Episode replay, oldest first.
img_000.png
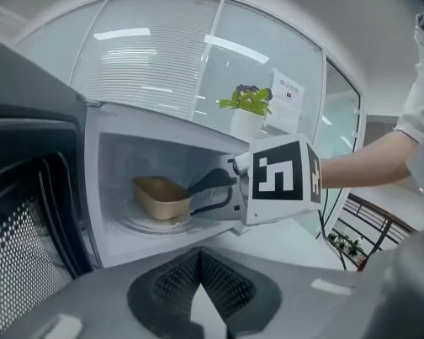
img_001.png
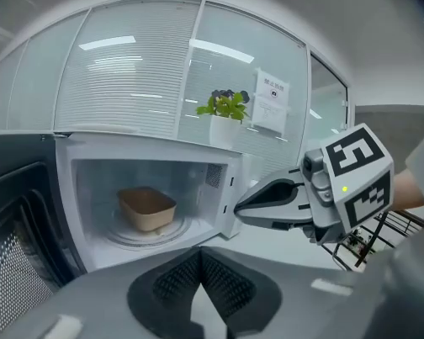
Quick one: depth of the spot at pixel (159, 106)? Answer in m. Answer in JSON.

{"estimate_m": 0.771}

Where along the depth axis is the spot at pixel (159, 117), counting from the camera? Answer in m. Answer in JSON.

{"estimate_m": 0.784}

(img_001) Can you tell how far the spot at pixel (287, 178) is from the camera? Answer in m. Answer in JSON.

{"estimate_m": 0.170}

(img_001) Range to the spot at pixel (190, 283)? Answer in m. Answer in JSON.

{"estimate_m": 0.074}

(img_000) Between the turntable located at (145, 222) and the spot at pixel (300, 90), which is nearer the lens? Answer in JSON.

{"estimate": "turntable located at (145, 222)"}

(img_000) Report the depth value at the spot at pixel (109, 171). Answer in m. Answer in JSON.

{"estimate_m": 0.307}

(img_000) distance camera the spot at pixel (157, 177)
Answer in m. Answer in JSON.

{"estimate_m": 0.377}

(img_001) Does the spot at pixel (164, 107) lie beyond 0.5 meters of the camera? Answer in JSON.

{"estimate": true}

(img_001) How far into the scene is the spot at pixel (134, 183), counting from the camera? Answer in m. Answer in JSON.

{"estimate_m": 0.389}

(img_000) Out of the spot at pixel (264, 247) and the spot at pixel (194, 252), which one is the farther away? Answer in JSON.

{"estimate": "spot at pixel (264, 247)"}

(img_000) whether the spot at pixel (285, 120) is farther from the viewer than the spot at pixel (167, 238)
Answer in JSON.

{"estimate": true}

